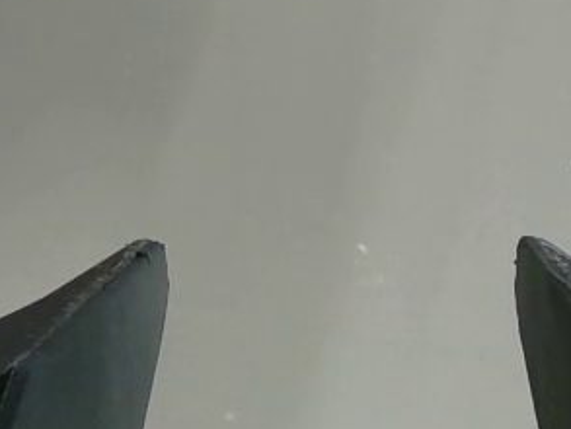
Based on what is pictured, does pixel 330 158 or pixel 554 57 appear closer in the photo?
pixel 330 158

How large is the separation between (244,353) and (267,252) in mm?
44

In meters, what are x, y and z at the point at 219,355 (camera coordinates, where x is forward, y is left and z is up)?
(0.319, 0.027, -0.057)

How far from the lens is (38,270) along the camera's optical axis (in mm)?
270

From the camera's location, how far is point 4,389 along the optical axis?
0.084 metres

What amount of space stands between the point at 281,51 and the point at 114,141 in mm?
77

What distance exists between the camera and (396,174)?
350 millimetres

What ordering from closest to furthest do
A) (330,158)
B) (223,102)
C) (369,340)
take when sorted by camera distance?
(223,102)
(330,158)
(369,340)

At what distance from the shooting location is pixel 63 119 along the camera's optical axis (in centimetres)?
26.3

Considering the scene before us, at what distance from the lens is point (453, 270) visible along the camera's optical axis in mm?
385

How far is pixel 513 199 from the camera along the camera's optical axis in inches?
15.71

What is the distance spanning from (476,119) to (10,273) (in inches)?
8.89

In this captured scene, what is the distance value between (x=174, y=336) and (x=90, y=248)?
0.052 m

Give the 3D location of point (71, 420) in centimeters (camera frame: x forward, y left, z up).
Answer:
(10.2, 2.7, -2.6)

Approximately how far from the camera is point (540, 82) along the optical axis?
392mm

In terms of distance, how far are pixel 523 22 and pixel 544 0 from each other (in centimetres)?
1.9

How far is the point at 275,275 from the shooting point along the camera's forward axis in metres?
0.325

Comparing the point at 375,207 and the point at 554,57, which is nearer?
the point at 375,207

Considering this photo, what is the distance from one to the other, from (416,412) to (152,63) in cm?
22.5

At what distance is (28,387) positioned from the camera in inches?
3.47

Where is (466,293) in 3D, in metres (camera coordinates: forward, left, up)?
(0.394, -0.094, -0.041)

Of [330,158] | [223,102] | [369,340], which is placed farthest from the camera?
[369,340]
